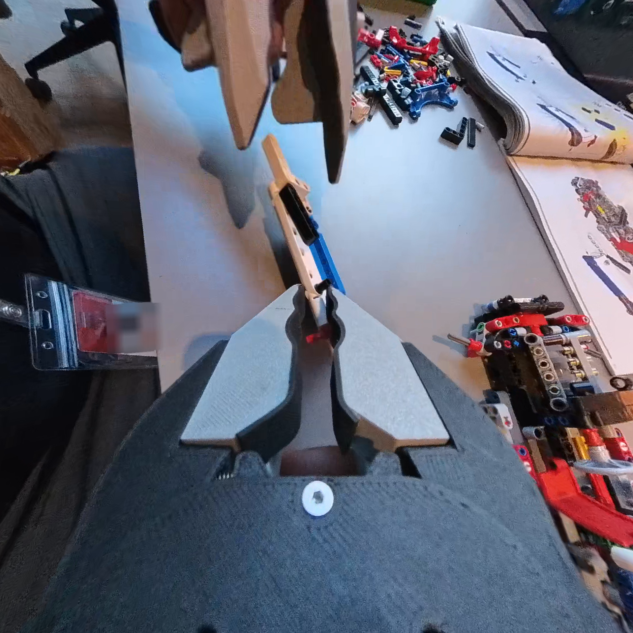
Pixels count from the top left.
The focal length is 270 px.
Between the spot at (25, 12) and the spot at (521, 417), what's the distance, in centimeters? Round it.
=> My estimate is 212 centimeters.
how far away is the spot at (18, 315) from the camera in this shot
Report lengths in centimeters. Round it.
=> Close to 15 centimeters.
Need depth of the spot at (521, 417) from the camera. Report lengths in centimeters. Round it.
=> It's about 18 centimeters away.
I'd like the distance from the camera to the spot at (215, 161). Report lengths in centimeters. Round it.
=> I'd estimate 22 centimeters.
